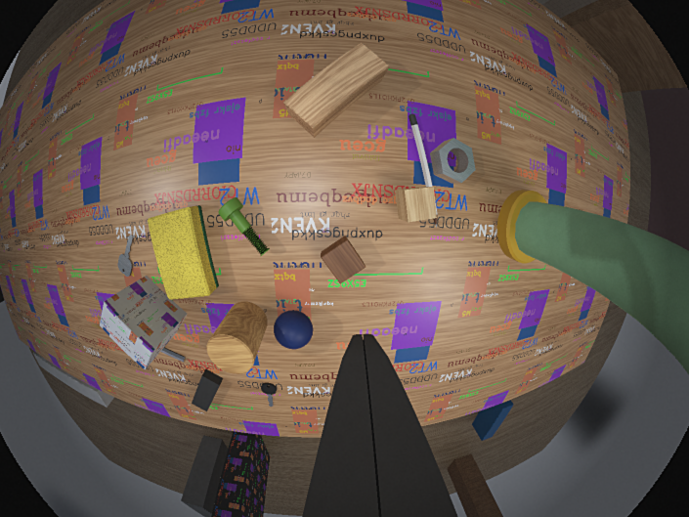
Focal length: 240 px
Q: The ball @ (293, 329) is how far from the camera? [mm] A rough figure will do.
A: approx. 210 mm
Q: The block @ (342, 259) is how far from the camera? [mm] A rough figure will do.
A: approx. 212 mm
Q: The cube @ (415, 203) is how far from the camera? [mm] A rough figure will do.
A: approx. 197 mm
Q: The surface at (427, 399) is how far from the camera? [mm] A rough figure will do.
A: approx. 307 mm
